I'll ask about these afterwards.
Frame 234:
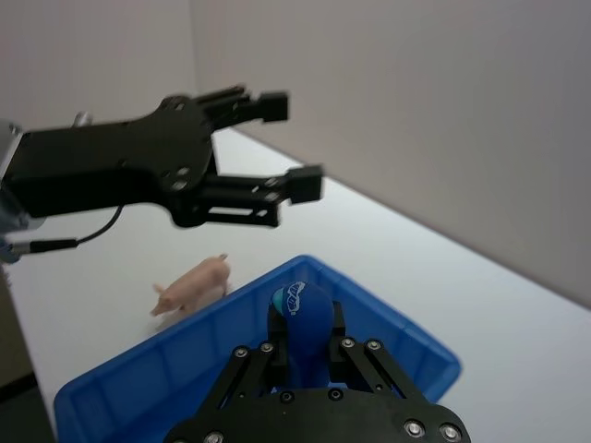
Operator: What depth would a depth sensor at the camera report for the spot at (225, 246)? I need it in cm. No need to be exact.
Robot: 50
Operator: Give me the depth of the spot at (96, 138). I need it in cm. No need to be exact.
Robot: 18
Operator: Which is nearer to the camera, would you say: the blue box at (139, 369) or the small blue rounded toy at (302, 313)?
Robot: small blue rounded toy
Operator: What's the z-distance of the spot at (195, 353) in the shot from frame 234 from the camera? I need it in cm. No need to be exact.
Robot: 31
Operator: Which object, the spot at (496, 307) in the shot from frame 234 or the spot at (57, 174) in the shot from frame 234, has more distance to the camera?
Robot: spot at (496, 307) in the shot from frame 234
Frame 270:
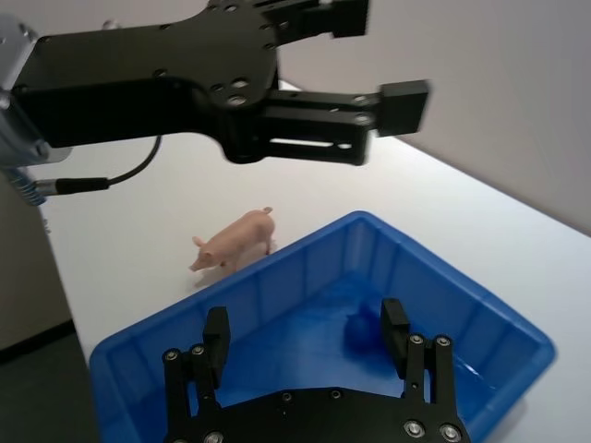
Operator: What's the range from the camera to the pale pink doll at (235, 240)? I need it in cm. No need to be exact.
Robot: 34
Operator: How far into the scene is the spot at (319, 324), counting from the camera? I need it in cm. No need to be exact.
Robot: 31
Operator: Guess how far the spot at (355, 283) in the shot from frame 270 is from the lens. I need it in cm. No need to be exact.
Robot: 35
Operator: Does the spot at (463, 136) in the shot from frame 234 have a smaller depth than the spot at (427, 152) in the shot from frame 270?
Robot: Yes.
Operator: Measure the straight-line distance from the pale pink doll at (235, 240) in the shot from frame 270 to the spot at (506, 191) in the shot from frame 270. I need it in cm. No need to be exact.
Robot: 36
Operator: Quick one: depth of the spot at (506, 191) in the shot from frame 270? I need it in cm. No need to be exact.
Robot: 47
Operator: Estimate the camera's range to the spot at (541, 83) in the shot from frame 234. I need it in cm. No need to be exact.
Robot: 38
